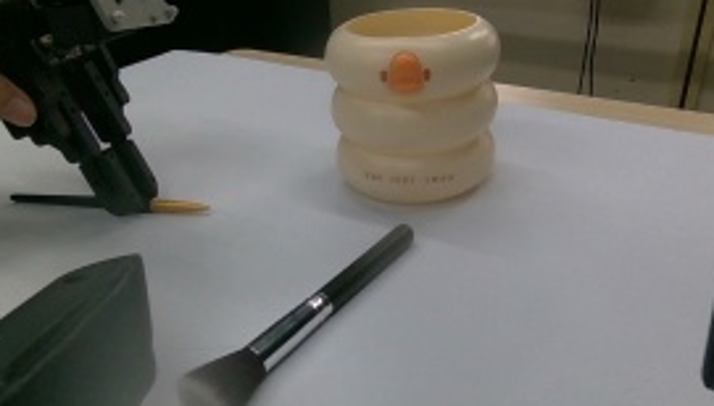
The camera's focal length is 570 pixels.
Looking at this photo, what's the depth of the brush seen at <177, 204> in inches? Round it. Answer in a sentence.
From where the picture was taken, the brush seen at <177, 204> is about 14 inches away.
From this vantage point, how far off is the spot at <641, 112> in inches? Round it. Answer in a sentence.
The depth of the spot at <641, 112> is 20 inches.
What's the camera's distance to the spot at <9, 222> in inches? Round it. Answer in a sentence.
In this image, the depth of the spot at <9, 222> is roughly 15 inches.
